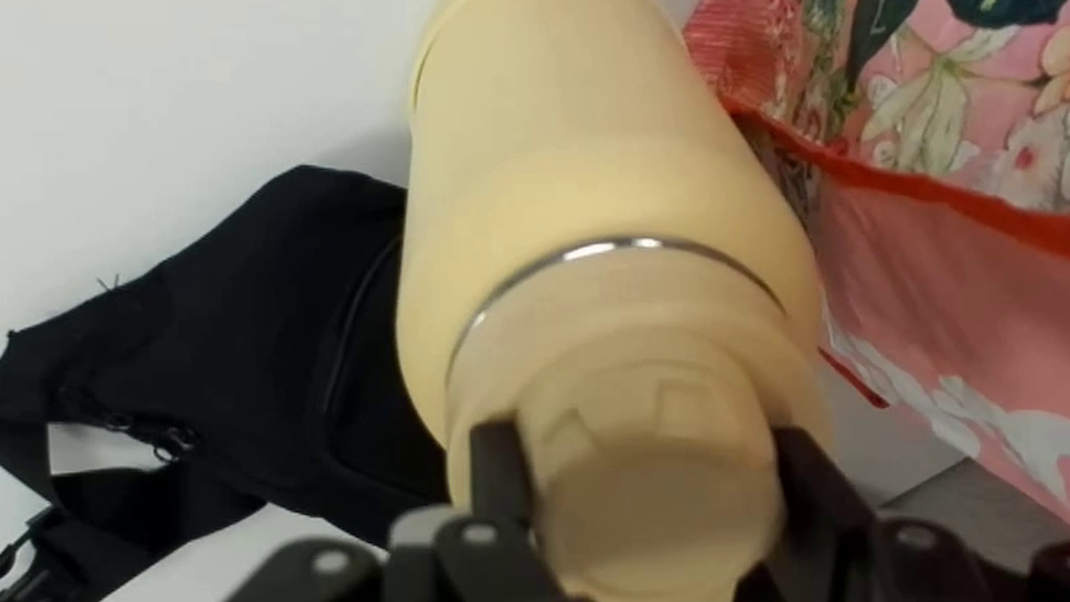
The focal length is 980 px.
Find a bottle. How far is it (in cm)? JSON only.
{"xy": [606, 305], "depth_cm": 16.9}
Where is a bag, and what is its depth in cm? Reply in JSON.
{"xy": [226, 359], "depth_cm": 37.3}
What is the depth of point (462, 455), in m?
0.17
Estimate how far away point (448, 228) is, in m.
0.20
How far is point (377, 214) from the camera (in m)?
0.37
